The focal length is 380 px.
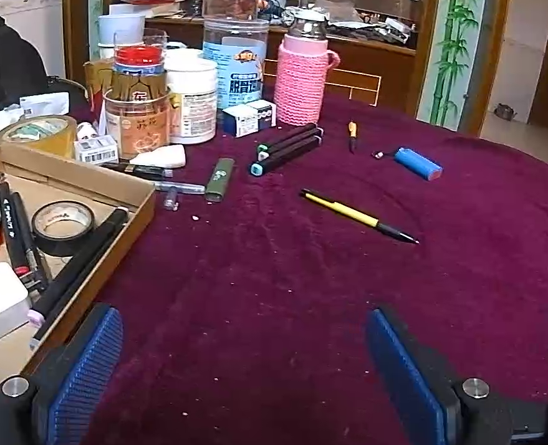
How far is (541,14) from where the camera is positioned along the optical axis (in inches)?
123.59

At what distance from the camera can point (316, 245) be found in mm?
347

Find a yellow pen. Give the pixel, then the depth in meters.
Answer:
(358, 216), 0.388 meters

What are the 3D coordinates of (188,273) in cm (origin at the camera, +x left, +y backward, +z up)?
(6.7, -29.7, -4.1)

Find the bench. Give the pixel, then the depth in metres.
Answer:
(281,273), 0.312 metres

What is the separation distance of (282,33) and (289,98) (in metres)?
0.725

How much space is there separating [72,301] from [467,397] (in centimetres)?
21.7

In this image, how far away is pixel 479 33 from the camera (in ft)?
3.697

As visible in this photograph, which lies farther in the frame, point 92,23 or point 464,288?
point 92,23

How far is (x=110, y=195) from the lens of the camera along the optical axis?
13.40 inches

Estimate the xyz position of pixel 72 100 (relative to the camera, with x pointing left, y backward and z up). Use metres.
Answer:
(0.696, -1.149, 0.420)

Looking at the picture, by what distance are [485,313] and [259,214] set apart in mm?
236

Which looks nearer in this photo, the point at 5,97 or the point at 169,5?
the point at 5,97

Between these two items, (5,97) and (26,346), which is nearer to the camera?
(26,346)

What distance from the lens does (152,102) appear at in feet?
1.323

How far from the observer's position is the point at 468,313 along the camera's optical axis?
29.1cm

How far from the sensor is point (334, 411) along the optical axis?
0.696ft

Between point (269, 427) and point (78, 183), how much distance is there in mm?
283

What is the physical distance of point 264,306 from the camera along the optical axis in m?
0.280

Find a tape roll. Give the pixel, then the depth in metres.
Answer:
[62,221], 0.300 metres
